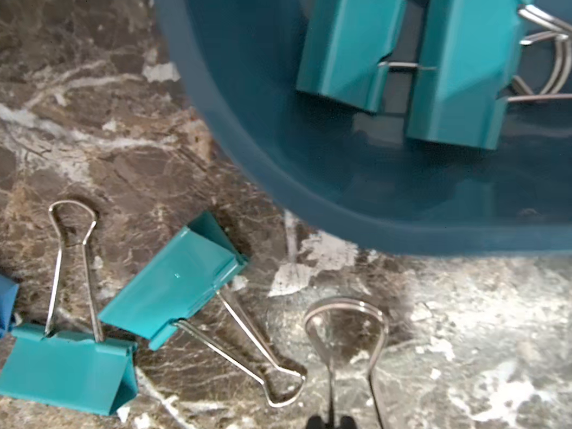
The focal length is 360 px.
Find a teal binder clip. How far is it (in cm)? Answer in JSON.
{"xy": [188, 273], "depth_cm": 13.3}
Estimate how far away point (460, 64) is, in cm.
10.2
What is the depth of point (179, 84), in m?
0.131
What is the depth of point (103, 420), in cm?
16.9
